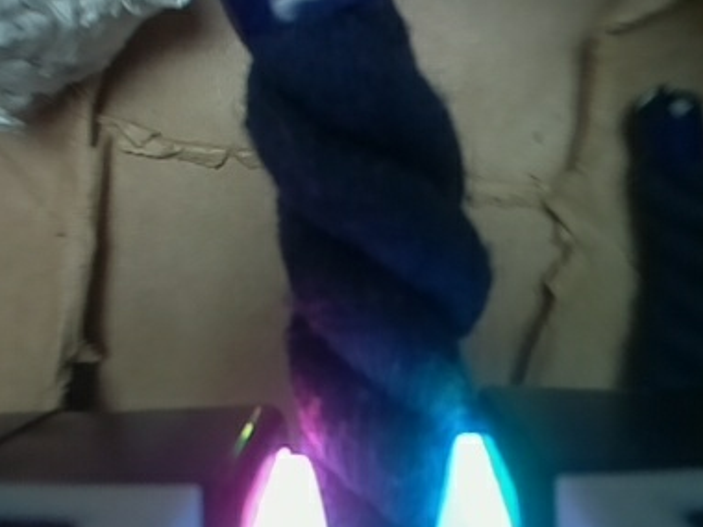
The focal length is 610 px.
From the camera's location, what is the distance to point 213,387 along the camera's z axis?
122 millimetres

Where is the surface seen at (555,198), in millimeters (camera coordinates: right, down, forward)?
(39, -12, 115)

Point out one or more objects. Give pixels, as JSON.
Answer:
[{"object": "blue rope", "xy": [374, 261]}]

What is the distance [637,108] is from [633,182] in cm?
1.4

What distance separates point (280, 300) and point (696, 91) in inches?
3.49

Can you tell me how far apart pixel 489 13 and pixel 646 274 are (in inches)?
2.26

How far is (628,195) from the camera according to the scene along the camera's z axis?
0.373 ft

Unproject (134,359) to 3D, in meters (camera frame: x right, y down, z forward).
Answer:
(-0.043, 0.019, 0.121)

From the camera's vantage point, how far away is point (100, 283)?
0.12m

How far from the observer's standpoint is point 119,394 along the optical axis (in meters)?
0.12

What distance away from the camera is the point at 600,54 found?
0.11m

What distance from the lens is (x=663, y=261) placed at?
114 mm

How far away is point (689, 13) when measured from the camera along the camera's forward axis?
0.11m

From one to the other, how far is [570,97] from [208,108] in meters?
0.07

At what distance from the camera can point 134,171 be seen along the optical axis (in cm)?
11.5
